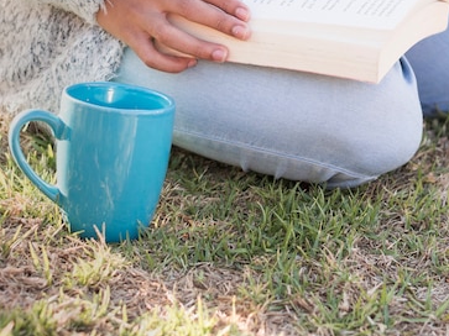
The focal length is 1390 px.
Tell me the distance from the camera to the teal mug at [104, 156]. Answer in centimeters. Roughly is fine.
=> 96
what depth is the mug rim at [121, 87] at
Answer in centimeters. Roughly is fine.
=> 100
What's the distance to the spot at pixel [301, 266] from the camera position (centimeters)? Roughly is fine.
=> 100
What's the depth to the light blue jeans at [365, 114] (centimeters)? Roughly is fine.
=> 106
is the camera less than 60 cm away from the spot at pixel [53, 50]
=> Nope
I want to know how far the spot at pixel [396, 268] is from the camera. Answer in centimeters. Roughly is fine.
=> 101
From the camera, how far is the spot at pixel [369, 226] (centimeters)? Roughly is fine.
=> 106
